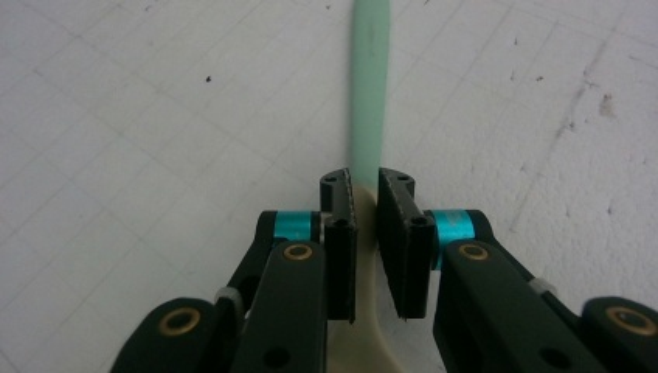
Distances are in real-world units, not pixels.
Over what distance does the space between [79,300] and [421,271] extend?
0.343ft

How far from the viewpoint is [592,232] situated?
0.106 m

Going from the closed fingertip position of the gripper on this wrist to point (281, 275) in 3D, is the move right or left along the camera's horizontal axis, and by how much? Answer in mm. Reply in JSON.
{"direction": "left", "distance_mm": 17}

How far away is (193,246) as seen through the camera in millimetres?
110

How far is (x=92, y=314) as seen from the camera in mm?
103

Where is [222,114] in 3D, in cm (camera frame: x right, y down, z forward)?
(-4.1, -2.8, 13.1)

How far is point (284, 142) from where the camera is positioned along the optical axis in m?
0.125

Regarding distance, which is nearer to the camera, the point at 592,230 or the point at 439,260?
the point at 439,260

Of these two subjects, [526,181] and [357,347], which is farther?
[526,181]

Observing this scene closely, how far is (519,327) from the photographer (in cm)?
5.0

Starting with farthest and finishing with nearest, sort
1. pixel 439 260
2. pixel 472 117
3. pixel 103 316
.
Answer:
pixel 472 117 > pixel 103 316 > pixel 439 260

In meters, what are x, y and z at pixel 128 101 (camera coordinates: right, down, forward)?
(-0.082, -0.034, 0.136)

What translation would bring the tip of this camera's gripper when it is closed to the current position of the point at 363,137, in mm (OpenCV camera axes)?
(4, -24, 12)

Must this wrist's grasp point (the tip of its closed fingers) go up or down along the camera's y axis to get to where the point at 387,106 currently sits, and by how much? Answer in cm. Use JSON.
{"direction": "up", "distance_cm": 3.7}

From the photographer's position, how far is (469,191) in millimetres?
113

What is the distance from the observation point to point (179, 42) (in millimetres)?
148

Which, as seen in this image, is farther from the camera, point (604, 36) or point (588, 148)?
point (604, 36)

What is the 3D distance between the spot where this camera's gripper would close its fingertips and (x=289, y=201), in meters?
0.022

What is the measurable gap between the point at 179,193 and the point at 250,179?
1.00 inches

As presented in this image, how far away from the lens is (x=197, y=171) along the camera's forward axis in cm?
12.2

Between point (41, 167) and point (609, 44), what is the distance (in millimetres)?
228

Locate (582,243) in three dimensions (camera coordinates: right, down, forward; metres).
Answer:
(0.079, 0.018, 0.105)

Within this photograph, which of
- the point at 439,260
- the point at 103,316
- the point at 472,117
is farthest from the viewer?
the point at 472,117

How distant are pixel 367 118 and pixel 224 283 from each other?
7.6 cm

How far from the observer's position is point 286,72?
0.454 feet

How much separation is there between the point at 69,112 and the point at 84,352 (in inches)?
3.66

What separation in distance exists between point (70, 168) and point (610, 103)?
0.203 meters
